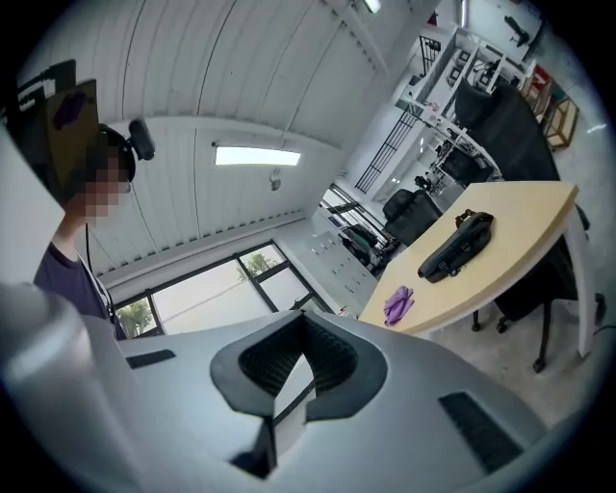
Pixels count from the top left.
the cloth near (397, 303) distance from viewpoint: 0.50 m
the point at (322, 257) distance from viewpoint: 2.68 m
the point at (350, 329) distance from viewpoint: 0.08 m
